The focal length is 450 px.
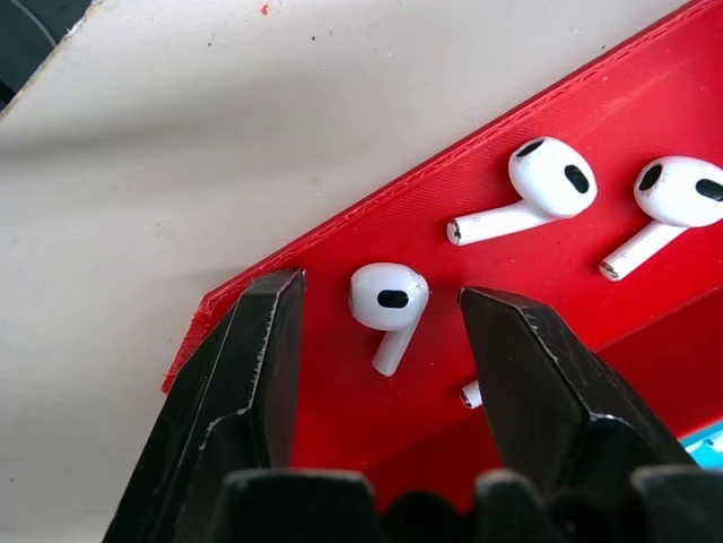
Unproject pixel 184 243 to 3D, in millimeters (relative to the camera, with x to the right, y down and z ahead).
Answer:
(-39, -6, 101)

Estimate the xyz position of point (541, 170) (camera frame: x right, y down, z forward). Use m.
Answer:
(0.037, -0.020, 0.088)

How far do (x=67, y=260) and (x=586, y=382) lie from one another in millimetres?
108

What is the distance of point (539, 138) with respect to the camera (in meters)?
0.092

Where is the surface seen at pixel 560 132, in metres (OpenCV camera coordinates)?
(0.045, -0.030, 0.096)

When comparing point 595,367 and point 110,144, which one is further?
point 110,144

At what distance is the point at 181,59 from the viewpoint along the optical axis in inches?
3.44

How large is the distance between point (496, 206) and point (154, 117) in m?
0.075

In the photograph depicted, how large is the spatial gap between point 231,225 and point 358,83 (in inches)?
1.63

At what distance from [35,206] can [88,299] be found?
0.078 feet

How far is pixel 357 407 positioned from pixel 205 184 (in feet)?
0.226

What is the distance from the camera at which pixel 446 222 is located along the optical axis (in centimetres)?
10.1

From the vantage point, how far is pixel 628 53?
0.297ft

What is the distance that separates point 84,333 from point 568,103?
124 mm

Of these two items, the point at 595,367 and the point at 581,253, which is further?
the point at 581,253

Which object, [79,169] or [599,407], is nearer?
[599,407]

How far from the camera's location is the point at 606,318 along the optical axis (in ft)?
0.385

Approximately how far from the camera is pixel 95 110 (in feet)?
0.293

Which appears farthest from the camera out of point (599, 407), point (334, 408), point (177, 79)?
point (334, 408)

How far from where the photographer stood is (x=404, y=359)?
115mm

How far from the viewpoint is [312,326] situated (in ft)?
0.355

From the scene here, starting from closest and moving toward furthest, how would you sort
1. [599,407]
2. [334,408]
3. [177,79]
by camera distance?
[599,407], [177,79], [334,408]

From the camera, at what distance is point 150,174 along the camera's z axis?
9.5 centimetres
